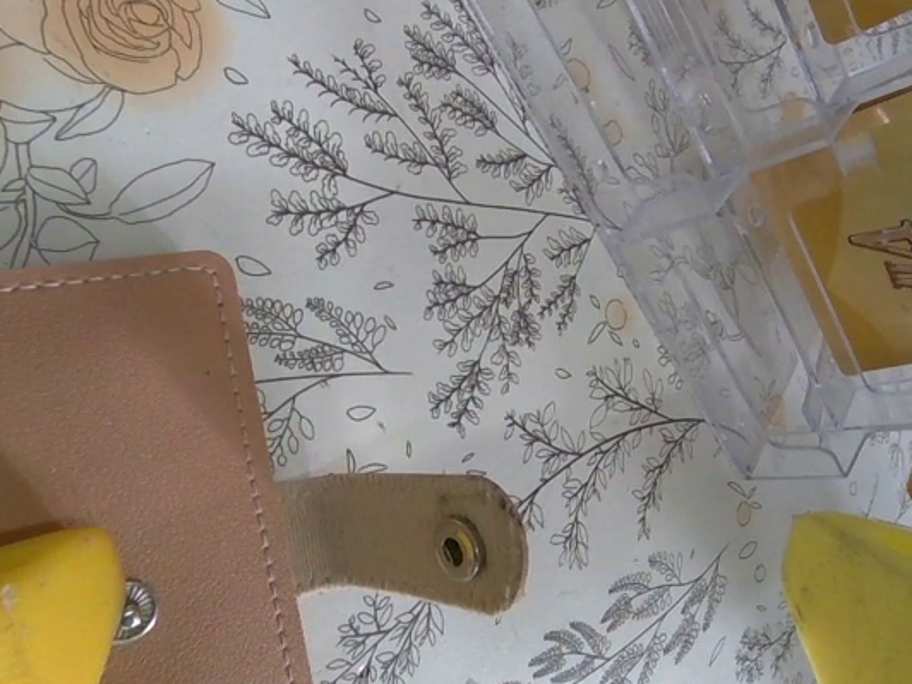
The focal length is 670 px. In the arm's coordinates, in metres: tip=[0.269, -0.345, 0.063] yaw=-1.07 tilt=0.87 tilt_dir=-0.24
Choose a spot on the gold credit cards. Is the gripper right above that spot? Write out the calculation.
Gold credit cards: pixel (895, 264)
Where the gripper would land: (347, 527)
Offset right in the picture ≈ 0.157 m
Offset up in the picture ≈ 0.059 m
Picture right, in the arm's axes = (cos(yaw), sin(yaw)) = (cos(-1.07), sin(-1.07)) = (0.480, -0.877)
Picture up, in the arm's axes = (-sin(yaw), cos(yaw)) = (0.877, 0.480)
Move = offset right × picture right + offset up × picture up = 0.157 × (0.480, -0.877) + 0.059 × (0.877, 0.480) = (0.127, -0.109) m
Target = tip + move = (0.269, -0.345) + (0.127, -0.109) = (0.396, -0.454) m
Distance to move = √(0.127² + (-0.109)²) = 0.167 m
Lined up (within 0.02 m)? 0.167 ≥ 0.02, so no
